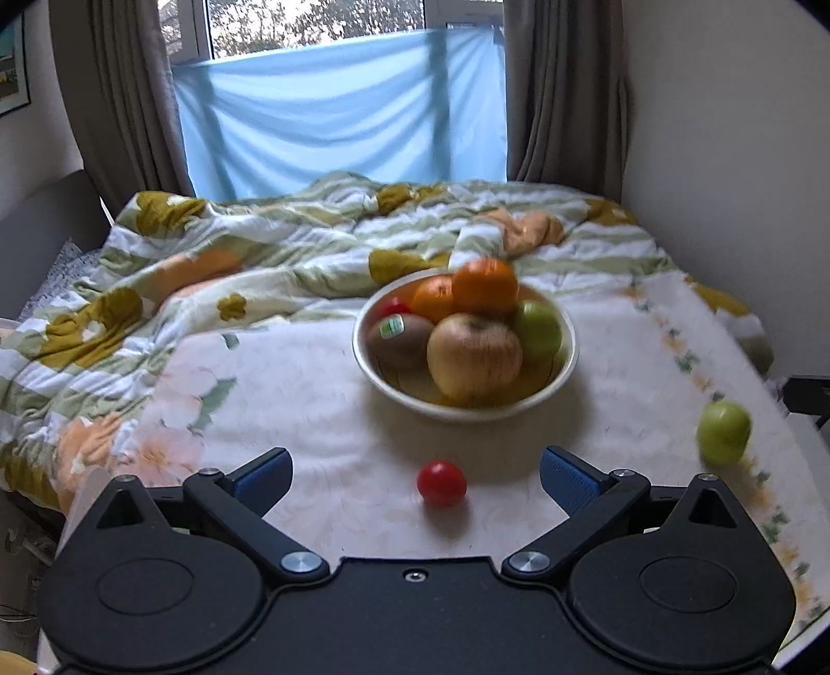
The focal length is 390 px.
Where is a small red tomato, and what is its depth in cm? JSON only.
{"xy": [441, 481], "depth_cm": 23.9}
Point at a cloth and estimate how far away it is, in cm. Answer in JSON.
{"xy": [310, 415], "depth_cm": 31.2}
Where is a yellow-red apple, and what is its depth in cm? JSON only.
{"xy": [473, 356], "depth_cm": 26.6}
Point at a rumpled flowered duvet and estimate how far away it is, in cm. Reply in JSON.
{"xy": [233, 249], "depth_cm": 82.8}
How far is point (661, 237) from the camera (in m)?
1.023
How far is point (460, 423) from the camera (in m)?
0.299
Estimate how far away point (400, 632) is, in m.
0.046
